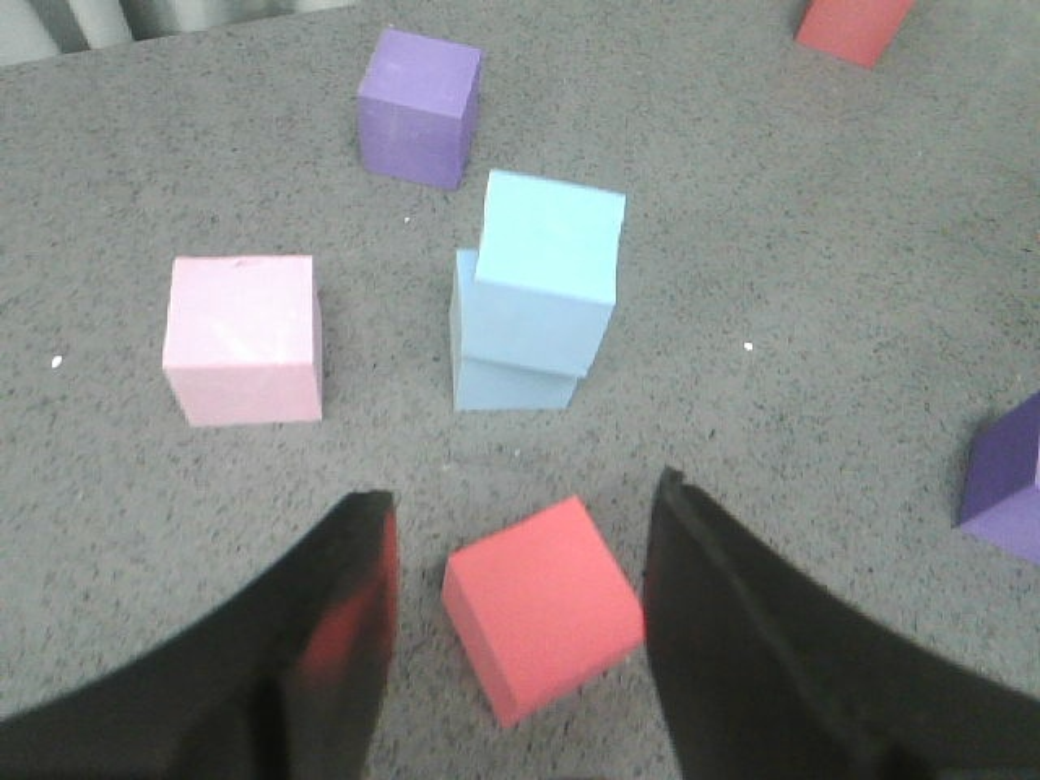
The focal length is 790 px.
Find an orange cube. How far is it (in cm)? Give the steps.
Position in the image: (543, 608)
Opposite edges: (503, 530), (579, 683)
Span in the image = √((579 − 503)² + (683 − 530)²) = 171 px
Real span ≈ 6.3 cm
Distance = focal length × real span ÷ span in the image = 790 × 6.3 ÷ 171 = 29.1 cm
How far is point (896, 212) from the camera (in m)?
0.532
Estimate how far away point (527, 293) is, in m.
0.315
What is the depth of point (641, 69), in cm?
57.4
